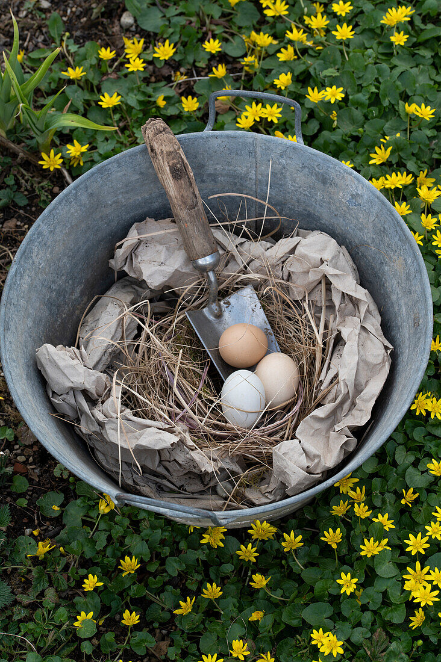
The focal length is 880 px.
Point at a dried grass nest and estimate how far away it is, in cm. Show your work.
Location: (196, 384)
Endpoints: (114, 372), (328, 362)
Span in pixels = √((328 - 114)² + (372 - 362)²) = 214 px
True span ≈ 20.9 cm
Distance from the camera = focal length × true span / span in pixels = 880 × 20.9 / 214 = 85.9 cm
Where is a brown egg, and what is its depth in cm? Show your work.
Location: (278, 378)
Endpoints: (275, 351), (281, 407)
Span in pixels = √((281 - 275)² + (407 - 351)²) = 56 px
True span ≈ 5.3 cm
Distance from the camera = focal length × true span / span in pixels = 880 × 5.3 / 56 = 83.3 cm
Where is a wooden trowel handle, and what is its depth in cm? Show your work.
Location: (179, 188)
Endpoints: (152, 118), (205, 257)
Span in pixels = √((205 - 152)² + (257 - 118)²) = 149 px
True span ≈ 13.6 cm
Distance from the camera = focal length × true span / span in pixels = 880 × 13.6 / 149 = 80.3 cm
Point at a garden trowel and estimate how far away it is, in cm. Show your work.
Location: (202, 247)
Endpoints: (152, 118), (234, 370)
Span in pixels = √((234 - 152)² + (370 - 118)²) = 265 px
True span ≈ 24.9 cm
Distance from the camera = focal length × true span / span in pixels = 880 × 24.9 / 265 = 82.7 cm
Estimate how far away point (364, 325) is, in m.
0.808
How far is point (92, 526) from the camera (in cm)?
84.4
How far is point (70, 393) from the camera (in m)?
0.797
